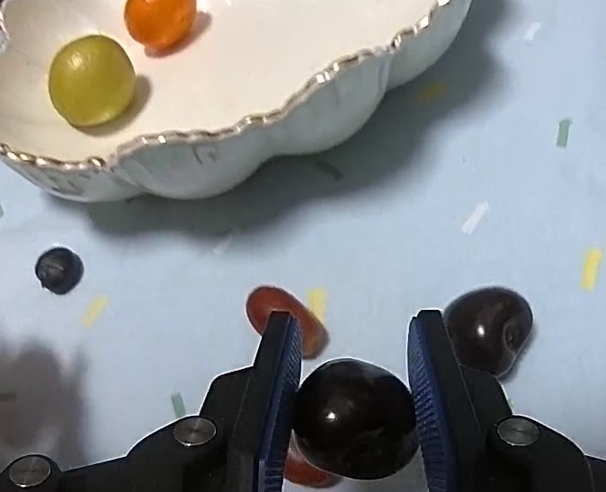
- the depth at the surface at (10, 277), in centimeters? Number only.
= 24.9
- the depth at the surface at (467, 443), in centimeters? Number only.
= 7.7
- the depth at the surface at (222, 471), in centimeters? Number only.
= 7.8
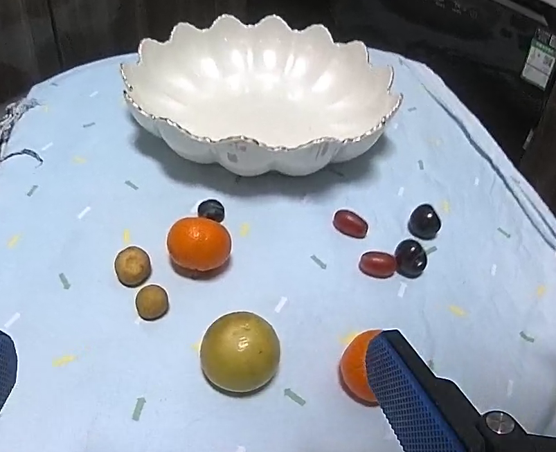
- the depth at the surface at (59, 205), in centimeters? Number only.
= 33.6
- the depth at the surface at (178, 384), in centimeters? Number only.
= 24.7
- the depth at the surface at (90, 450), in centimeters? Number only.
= 20.7
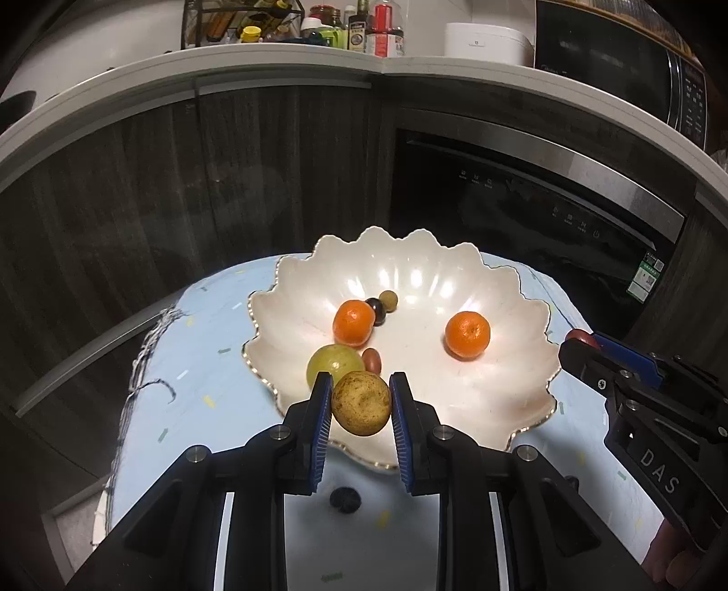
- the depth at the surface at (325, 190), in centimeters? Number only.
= 53.7
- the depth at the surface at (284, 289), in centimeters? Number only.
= 27.2
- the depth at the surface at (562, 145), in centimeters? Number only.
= 29.9
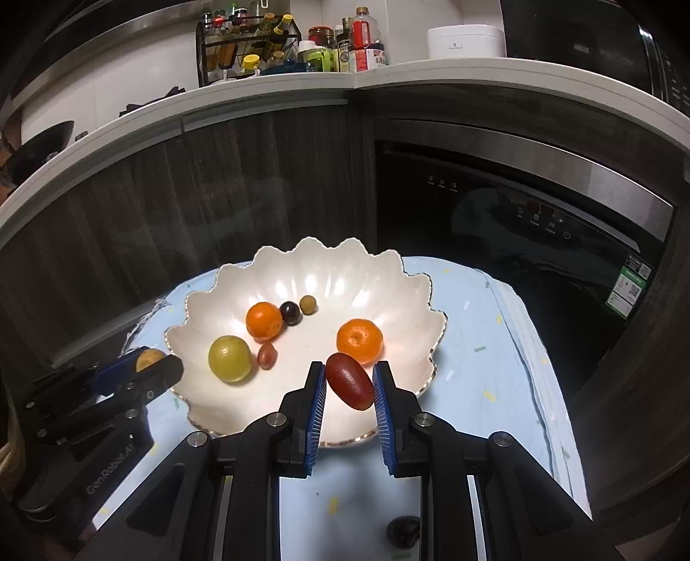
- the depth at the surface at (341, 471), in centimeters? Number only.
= 18.8
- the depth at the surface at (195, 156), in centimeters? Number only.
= 38.7
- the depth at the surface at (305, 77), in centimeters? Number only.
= 38.9
